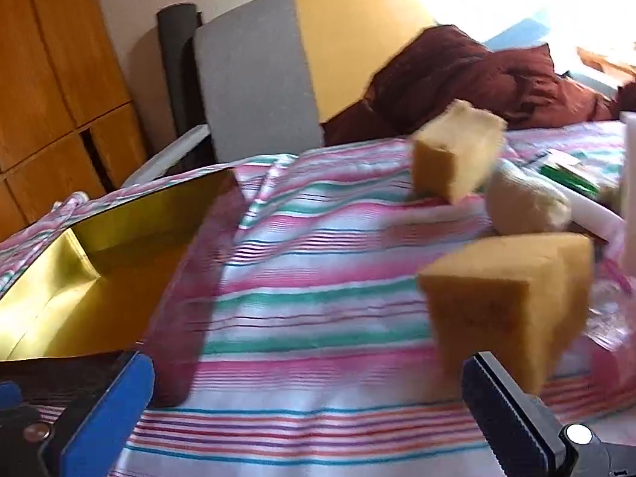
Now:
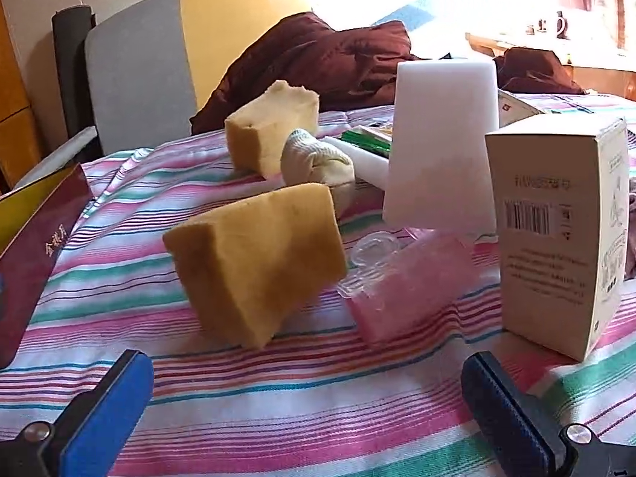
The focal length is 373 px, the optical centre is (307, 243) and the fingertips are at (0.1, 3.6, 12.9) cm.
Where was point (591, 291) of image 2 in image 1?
out of view
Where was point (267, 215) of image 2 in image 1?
[562, 267]
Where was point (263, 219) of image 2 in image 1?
[560, 271]
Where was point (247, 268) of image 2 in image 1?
[544, 325]
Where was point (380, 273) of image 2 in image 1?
[623, 323]
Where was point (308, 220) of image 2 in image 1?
[582, 272]
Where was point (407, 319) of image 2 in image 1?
out of view
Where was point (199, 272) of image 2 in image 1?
[486, 325]
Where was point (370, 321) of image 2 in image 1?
[620, 371]
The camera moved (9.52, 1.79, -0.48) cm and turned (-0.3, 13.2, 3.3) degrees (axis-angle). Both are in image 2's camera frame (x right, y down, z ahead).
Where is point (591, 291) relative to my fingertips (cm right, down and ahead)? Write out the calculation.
Same point in image 1: out of view, so can't triangulate
Depth by eye: about 11.3 cm
Right of the camera: about 11.0 cm
Down from the camera: about 1.9 cm
From the fingertips = (right, down, depth) - fingertips = (11.0, 1.9, 11.3) - (0.1, 3.6, 12.9) = (10.9, -1.7, -1.6) cm
If I closed now, would that point be between the fingertips? no
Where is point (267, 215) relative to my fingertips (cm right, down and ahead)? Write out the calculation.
Same point in image 1: (562, 267)
Lens distortion: too large to triangulate
Depth by eye: about 16.3 cm
Right of the camera = (x - centre x) * depth / focal length = (267 - 307) * 16.3 / 373 = -1.7 cm
Down from the camera = (y - centre y) * depth / focal length = (215 - 243) * 16.3 / 373 = -1.2 cm
From the fingertips = (right, down, depth) - fingertips = (-1.7, -1.2, 16.3) - (0.1, 3.6, 12.9) = (-1.8, -4.8, 3.4) cm
If I closed now, would that point be between the fingertips? no
